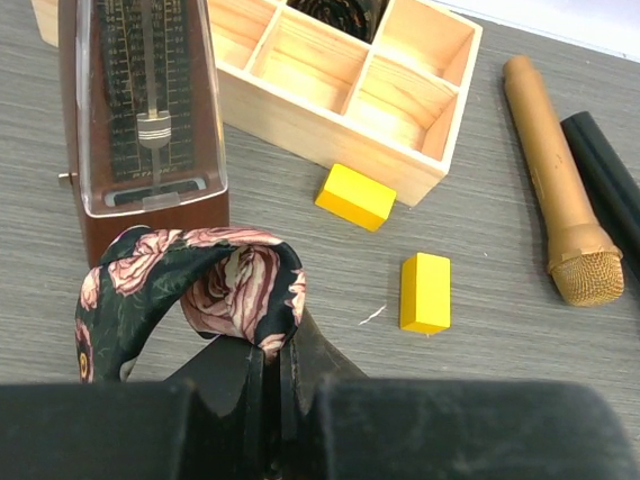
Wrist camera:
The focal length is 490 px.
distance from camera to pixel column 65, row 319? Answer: 28.0 centimetres
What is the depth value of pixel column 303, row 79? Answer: 39.9 centimetres
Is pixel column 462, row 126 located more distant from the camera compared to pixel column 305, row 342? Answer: Yes
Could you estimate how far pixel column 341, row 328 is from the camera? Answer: 33.1 centimetres
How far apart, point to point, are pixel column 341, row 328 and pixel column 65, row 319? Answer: 17.5 centimetres
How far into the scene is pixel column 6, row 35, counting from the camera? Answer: 34.2 centimetres
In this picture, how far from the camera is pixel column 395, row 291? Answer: 35.5 centimetres
